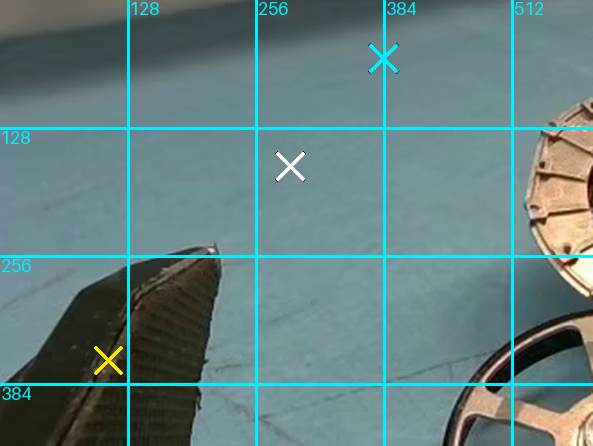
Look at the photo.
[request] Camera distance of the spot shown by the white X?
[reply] 376 millimeters
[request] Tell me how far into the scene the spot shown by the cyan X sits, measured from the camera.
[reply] 498 millimeters
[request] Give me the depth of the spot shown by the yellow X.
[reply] 74 millimeters
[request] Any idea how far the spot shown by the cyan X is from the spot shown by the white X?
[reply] 164 millimeters
